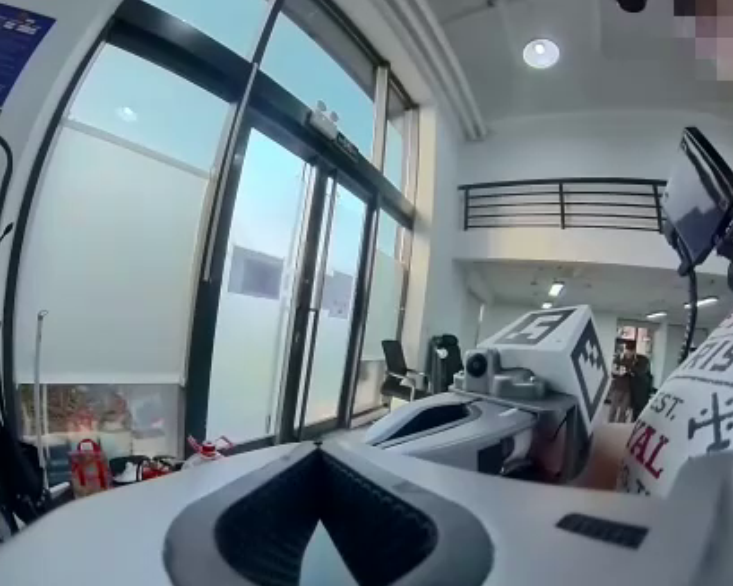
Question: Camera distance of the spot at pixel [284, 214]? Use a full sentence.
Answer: The range from the camera to the spot at pixel [284, 214] is 1.92 meters.

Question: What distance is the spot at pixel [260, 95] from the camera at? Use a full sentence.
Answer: In this image, the depth of the spot at pixel [260, 95] is roughly 1.57 meters.

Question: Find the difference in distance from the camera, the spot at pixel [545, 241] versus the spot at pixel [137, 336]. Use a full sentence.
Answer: The spot at pixel [545, 241] is more remote from the camera than the spot at pixel [137, 336] by 2.99 meters.

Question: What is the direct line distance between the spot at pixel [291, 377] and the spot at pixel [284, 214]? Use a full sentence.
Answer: The segment joining the spot at pixel [291, 377] and the spot at pixel [284, 214] has a length of 1.27 meters.

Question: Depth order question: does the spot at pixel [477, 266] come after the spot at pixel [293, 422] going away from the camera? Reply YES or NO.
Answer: YES

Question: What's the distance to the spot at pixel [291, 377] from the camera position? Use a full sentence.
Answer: The spot at pixel [291, 377] is at a depth of 2.02 meters.

